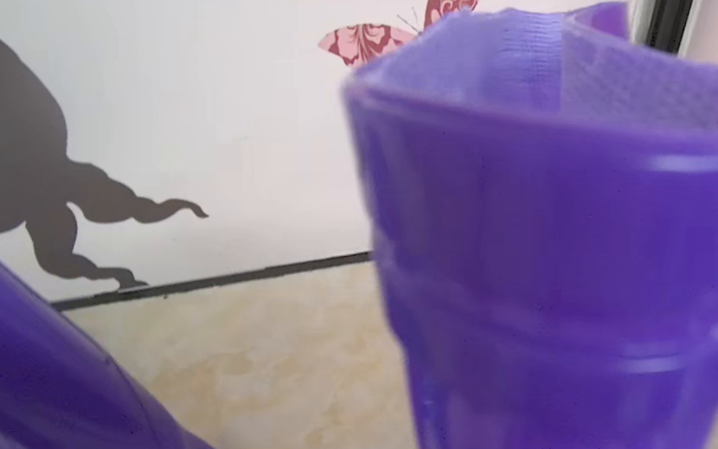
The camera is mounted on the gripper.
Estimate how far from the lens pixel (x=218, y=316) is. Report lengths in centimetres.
about 58.6 centimetres
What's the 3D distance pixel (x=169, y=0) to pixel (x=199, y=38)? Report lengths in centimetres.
about 3.5 centimetres
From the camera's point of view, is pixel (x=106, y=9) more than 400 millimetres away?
yes
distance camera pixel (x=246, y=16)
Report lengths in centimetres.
about 57.3 centimetres
